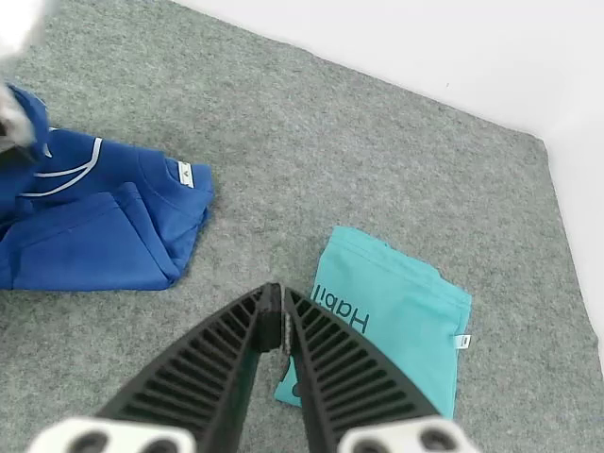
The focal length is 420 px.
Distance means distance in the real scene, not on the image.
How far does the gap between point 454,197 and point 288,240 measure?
235 millimetres

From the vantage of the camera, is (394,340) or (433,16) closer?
(394,340)

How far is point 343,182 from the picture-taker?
0.467m

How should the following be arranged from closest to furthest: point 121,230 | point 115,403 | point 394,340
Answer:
1. point 115,403
2. point 121,230
3. point 394,340

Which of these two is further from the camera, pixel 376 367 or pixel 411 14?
pixel 411 14

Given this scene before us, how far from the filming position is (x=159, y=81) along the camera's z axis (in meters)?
0.431

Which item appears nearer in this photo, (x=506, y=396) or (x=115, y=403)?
(x=115, y=403)

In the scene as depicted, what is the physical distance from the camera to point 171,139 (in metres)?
0.407

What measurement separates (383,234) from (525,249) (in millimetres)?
204

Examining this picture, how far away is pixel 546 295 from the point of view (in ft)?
1.679

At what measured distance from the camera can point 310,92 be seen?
50.7cm

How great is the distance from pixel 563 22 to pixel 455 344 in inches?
15.43

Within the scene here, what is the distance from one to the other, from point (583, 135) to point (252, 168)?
0.477 meters

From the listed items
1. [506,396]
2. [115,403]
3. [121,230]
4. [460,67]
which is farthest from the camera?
[460,67]

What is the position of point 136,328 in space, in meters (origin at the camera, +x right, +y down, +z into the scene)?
(-0.133, 0.078, 0.325)

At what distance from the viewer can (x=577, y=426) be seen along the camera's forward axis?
445mm

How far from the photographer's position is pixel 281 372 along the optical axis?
35.2 centimetres

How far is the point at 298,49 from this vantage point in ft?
1.743

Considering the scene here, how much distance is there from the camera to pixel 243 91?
46.8cm

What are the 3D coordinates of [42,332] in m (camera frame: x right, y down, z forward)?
(-0.189, 0.075, 0.301)

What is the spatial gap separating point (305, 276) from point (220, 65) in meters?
0.254

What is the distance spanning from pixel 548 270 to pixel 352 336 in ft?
1.688

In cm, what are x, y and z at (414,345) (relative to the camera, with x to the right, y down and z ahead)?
(9.2, 10.6, 38.1)
